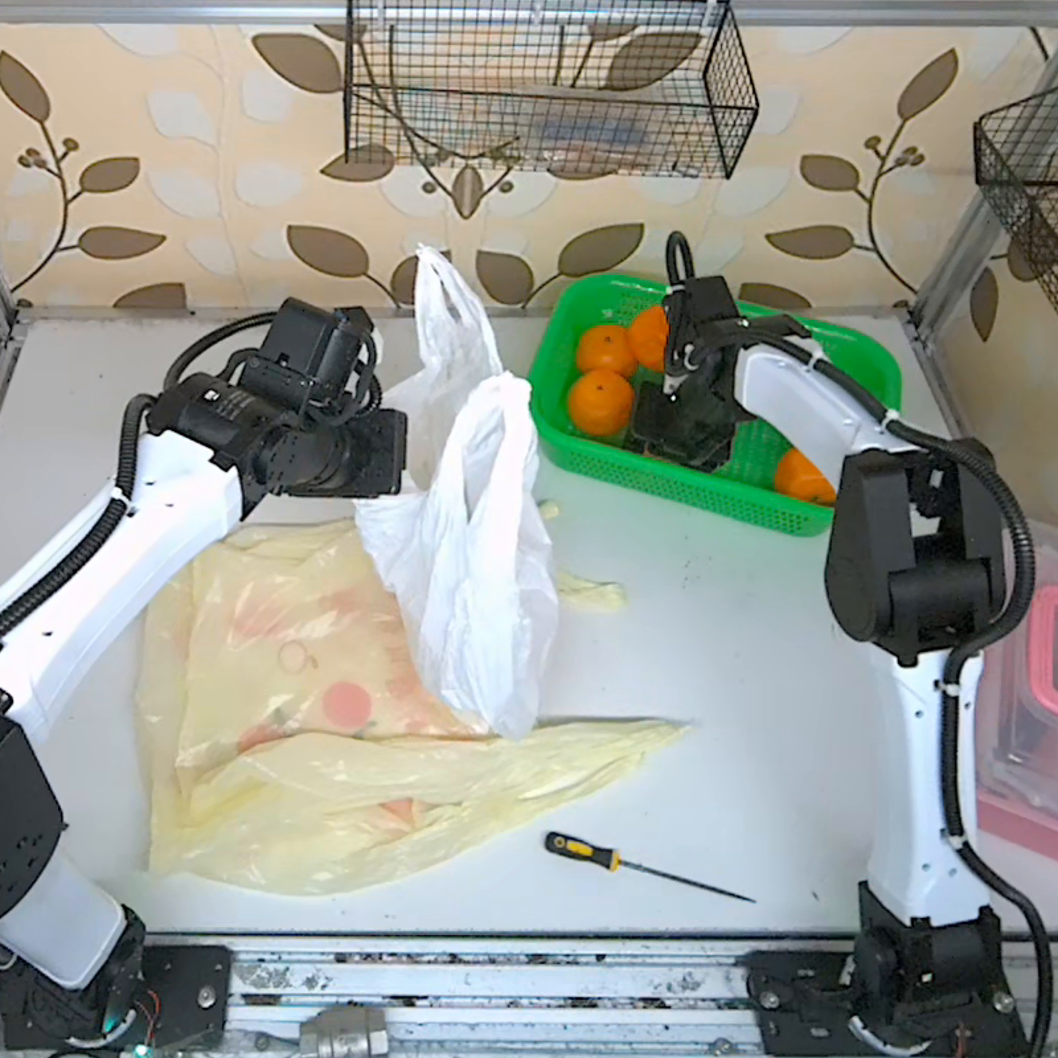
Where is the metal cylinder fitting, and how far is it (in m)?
(341, 1044), 0.700 m
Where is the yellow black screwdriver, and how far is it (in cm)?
(565, 843), 82.2 cm
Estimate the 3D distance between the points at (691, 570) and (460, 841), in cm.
36.7
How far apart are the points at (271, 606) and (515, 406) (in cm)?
39.9
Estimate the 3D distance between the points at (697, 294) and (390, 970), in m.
0.630
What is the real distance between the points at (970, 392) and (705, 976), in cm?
78.5
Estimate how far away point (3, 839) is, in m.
0.445
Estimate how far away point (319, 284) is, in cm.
123.1
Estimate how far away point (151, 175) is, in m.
1.108
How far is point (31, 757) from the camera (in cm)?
46.1
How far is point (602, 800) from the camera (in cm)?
84.5
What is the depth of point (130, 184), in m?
1.116
